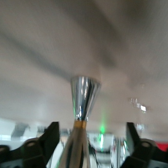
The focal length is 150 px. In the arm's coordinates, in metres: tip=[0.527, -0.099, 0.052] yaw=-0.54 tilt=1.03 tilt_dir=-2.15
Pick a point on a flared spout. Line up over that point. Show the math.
Flared spout: pixel (83, 94)
Spot straight below the gripper: (92, 133)
Offset right in the picture ≈ -0.013 m
Offset up in the picture ≈ 0.006 m
Picture right, in the arm's axes = (cos(yaw), sin(yaw)) = (cos(-0.54), sin(-0.54)) = (0.858, -0.514)
Picture up, in the arm's axes = (-sin(yaw), cos(yaw)) = (0.514, 0.858)
Move = offset right × picture right + offset up × picture up = -0.013 × (0.858, -0.514) + 0.006 × (0.514, 0.858) = (-0.008, 0.012) m
Goal = tip + move = (0.527, -0.099) + (-0.008, 0.012) = (0.519, -0.087) m
Distance to move = √((-0.008)² + 0.012²) = 0.014 m
Lined up before moving (within 0.02 m)? 0.014 < 0.02, so yes
